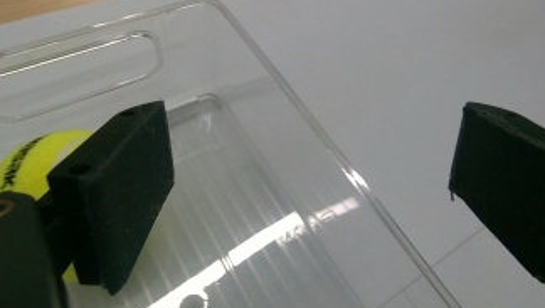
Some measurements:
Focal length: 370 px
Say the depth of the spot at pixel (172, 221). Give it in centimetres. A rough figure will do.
Roughly 20 centimetres.

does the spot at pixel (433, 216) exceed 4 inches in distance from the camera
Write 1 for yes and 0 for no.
1

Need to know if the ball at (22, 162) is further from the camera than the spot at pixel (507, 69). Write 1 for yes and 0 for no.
0

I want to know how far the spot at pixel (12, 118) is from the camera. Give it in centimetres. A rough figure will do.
Roughly 23 centimetres.

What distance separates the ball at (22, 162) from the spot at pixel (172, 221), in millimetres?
Roughly 78 millimetres.

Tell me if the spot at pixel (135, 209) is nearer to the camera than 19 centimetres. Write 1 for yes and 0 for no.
1

